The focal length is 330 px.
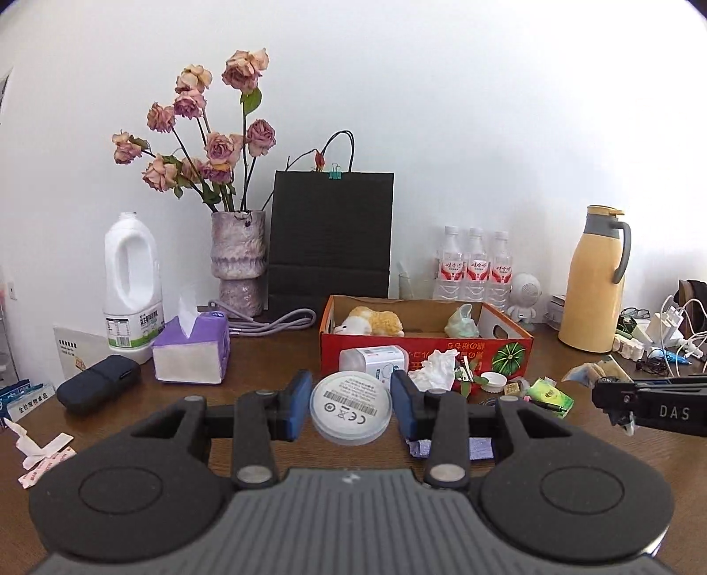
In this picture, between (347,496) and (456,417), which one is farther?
(456,417)

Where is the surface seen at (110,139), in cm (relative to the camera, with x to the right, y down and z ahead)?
(-74.0, -48.1, 72.2)

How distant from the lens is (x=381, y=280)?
2.189 feet

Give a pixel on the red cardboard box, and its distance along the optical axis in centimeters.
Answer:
(423,351), 45.3 centimeters

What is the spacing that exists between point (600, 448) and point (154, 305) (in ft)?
1.86

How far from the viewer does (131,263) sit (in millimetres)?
449

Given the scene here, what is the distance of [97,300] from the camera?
837mm

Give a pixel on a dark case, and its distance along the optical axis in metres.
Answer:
(100, 382), 0.329 metres

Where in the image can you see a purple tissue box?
(191, 349)

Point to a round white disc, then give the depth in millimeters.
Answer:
(351,413), 126 millimeters

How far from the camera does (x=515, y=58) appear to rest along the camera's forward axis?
628 millimetres

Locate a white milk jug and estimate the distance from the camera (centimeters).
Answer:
(132, 283), 45.5 centimeters

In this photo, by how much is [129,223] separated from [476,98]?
0.79m

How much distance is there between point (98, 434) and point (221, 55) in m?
0.90

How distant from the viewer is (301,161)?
2.283 feet

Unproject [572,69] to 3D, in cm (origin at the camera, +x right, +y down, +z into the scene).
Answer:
(62.6, -64.8, 61.4)

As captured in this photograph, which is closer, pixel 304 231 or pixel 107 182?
pixel 304 231

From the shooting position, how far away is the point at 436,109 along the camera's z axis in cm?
68.4

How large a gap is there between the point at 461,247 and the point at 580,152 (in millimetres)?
459

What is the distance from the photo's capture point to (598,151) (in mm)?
667

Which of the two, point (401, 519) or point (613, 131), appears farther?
point (613, 131)

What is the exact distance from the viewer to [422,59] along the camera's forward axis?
0.65 meters
